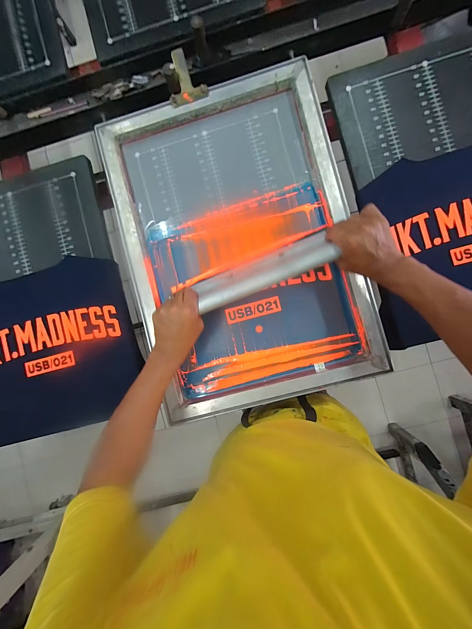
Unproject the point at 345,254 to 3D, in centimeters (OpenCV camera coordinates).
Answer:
(18.1, -9.8, 38.7)

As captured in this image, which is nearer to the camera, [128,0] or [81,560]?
[81,560]

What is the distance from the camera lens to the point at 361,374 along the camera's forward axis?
460mm

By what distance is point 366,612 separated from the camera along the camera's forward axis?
0.454 feet

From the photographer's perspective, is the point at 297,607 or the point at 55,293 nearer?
the point at 297,607

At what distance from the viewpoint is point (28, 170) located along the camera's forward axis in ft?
1.915

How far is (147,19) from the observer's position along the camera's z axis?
53.2 cm

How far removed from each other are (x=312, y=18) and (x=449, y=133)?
1.210 ft

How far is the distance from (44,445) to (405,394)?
6.447ft

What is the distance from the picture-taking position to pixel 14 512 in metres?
1.322

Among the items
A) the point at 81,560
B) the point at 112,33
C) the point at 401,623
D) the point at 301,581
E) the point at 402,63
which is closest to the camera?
the point at 401,623

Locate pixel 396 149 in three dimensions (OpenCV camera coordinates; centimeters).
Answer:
(33.2, -34.1, 48.5)

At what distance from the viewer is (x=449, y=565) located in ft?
0.490

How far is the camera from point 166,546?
21.8 centimetres

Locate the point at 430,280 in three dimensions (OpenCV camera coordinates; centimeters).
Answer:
(27.4, -4.8, 33.0)

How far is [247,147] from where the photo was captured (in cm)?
51.0

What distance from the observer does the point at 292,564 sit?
0.169 meters

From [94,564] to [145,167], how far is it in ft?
2.127

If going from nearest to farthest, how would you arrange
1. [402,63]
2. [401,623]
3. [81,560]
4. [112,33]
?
[401,623], [81,560], [402,63], [112,33]

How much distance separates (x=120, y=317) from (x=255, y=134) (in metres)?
0.495

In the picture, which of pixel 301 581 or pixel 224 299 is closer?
pixel 301 581

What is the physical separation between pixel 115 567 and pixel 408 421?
139.6cm

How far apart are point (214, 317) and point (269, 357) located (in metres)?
0.147
